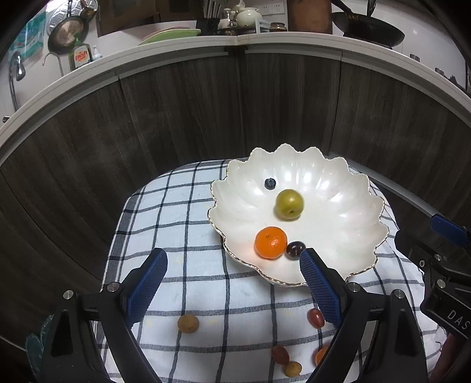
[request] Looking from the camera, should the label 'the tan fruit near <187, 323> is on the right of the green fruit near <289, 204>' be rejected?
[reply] yes
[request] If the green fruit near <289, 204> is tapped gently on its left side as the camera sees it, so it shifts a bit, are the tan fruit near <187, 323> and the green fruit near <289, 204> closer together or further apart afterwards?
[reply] further apart
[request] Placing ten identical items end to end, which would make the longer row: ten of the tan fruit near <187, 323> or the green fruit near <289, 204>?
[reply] the green fruit
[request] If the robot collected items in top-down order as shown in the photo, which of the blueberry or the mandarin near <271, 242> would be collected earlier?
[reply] the blueberry
